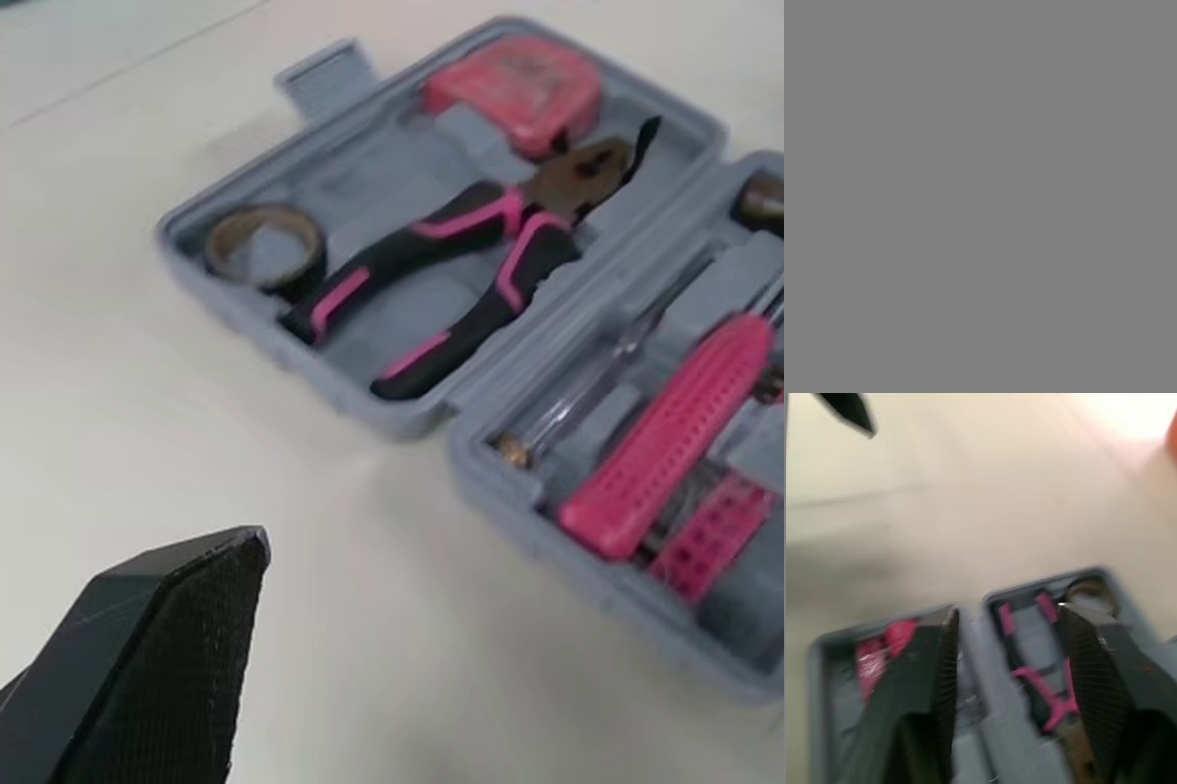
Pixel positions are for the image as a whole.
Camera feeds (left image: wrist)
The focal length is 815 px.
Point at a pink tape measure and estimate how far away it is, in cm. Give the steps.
Location: (512, 73)
Edges: (460, 60), (592, 122)
Size in pixels = √((592 - 460)² + (122 - 60)²) = 146 px
True size ≈ 6.0 cm
Depth = focal length × true size / size in pixels = 815 × 6.0 / 146 = 33.5 cm
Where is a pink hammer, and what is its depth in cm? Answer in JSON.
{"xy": [735, 388], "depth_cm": 25.6}
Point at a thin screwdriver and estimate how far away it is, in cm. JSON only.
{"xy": [604, 380], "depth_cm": 26.0}
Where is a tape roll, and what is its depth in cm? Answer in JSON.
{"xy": [265, 249], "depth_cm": 28.3}
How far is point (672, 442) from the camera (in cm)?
24.1
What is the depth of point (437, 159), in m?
0.313
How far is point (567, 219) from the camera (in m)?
0.292
